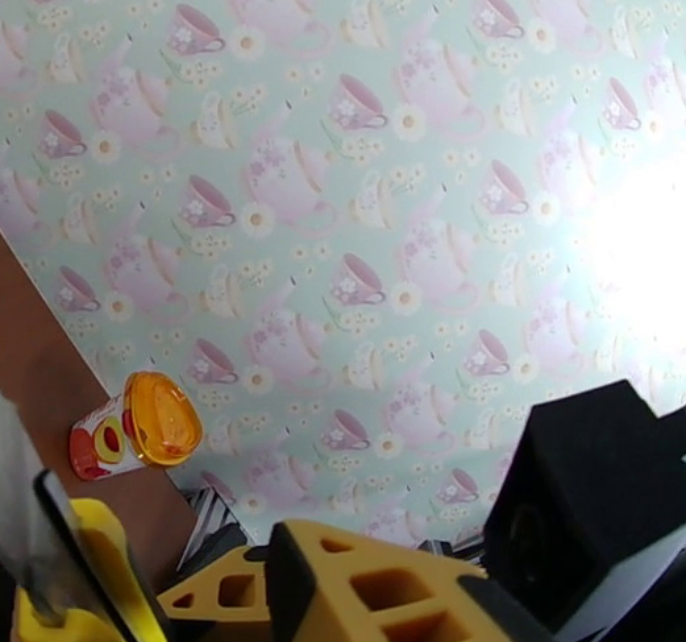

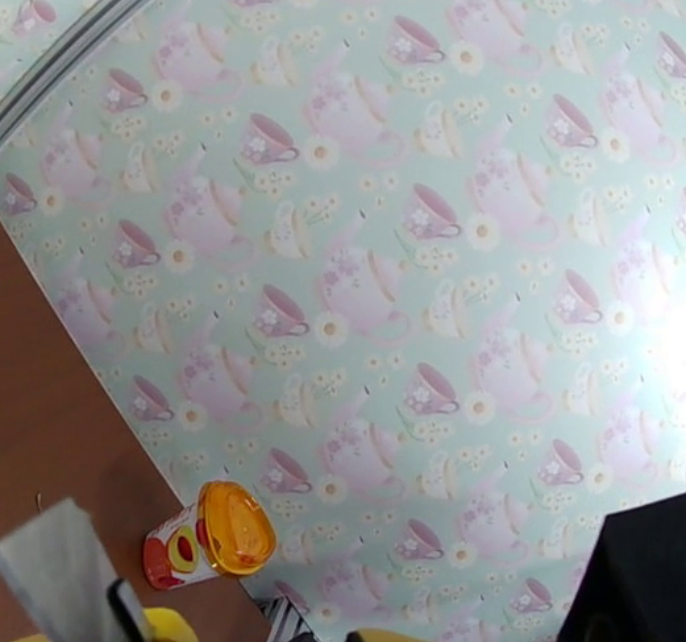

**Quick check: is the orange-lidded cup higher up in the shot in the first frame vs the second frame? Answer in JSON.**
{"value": "yes"}

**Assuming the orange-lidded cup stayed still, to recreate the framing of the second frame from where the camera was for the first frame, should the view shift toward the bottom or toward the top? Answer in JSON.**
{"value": "toward the top"}

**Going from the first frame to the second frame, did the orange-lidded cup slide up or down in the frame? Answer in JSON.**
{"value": "down"}

